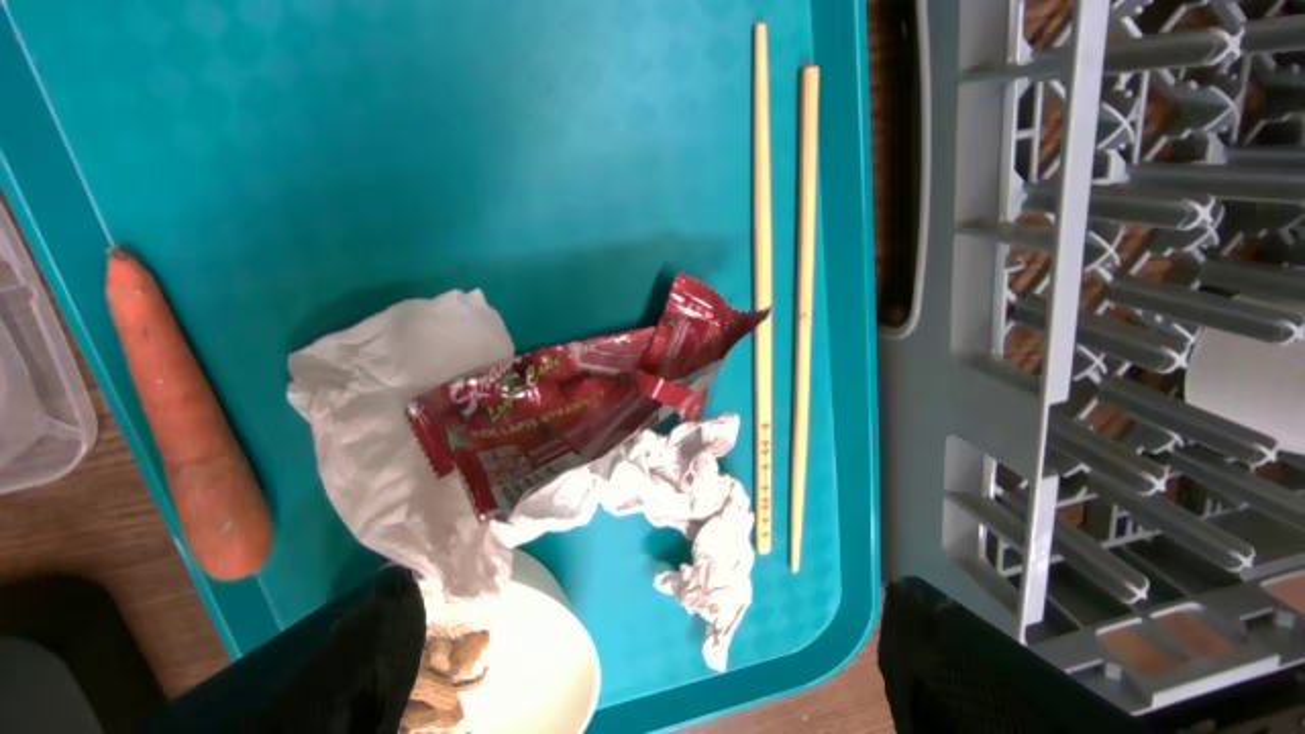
The side of the image the carrot must move toward to reach the shiny red snack wrapper is the right.
In image terms, the vertical direction the teal tray at 341,155 must move to reach the shiny red snack wrapper is down.
Considering only the image's vertical axis, the way the teal tray at 341,155 lies from the white tissue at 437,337 is up.
